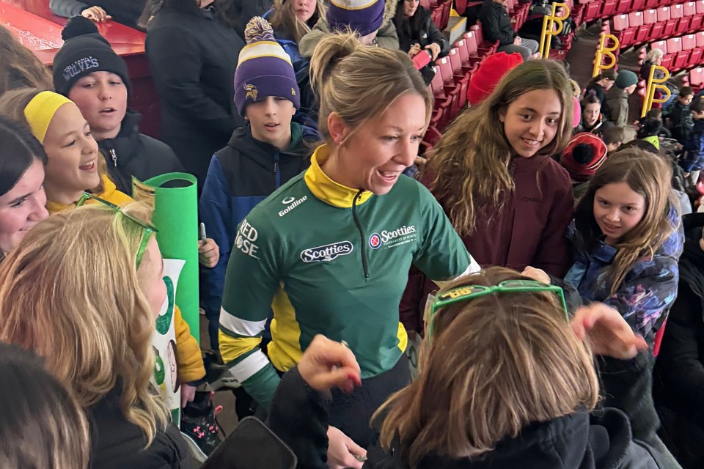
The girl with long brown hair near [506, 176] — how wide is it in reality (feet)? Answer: 1.1 feet.
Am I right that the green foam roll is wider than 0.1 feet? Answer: Yes.
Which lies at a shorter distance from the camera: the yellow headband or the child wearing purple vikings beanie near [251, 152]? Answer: The yellow headband.
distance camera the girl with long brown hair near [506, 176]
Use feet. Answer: 5.5 feet.
